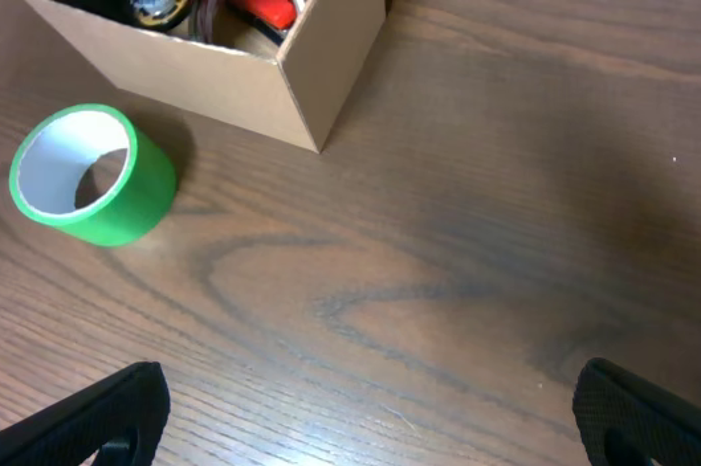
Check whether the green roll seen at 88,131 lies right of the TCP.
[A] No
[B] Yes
A
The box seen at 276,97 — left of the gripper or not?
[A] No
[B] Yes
B
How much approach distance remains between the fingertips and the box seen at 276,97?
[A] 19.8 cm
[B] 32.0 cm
A
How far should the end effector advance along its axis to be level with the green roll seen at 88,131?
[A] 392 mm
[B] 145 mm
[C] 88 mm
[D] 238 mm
D
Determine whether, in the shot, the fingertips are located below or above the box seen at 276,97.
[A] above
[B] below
B
